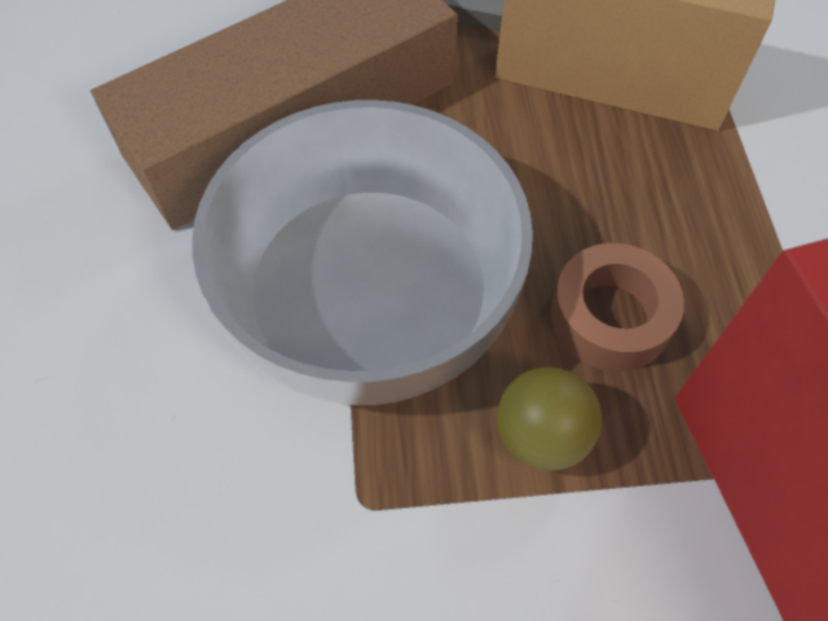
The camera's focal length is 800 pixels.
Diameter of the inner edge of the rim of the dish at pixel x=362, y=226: 0.127 m
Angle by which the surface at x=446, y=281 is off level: 0°
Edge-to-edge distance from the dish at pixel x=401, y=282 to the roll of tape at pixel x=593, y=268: 0.017 m
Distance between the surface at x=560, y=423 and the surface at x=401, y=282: 0.106 m
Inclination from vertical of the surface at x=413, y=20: 90°
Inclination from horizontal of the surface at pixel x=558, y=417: 20°
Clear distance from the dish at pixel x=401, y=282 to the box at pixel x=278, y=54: 0.011 m
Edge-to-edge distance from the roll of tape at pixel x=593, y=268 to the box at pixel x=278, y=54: 0.126 m
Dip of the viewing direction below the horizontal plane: 61°
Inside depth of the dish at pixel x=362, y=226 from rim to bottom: 0.046 m
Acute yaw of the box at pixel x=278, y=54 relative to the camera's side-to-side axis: 35°
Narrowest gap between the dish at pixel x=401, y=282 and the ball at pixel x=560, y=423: 0.016 m
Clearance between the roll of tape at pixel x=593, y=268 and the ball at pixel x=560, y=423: 0.019 m
